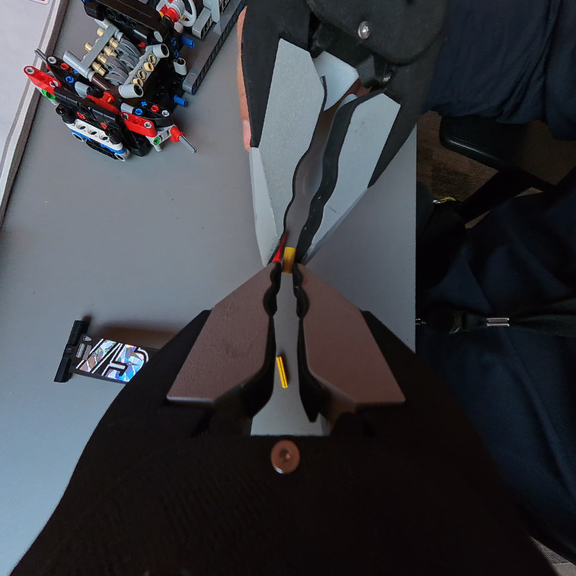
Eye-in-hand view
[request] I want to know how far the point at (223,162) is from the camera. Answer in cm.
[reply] 20.9 cm
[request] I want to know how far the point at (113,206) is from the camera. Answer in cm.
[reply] 18.5 cm
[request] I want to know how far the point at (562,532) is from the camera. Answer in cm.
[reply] 21.0 cm
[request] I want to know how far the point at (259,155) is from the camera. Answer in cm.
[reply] 11.5 cm
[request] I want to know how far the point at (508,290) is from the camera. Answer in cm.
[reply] 21.8 cm
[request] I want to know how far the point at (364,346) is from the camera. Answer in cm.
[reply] 8.0 cm
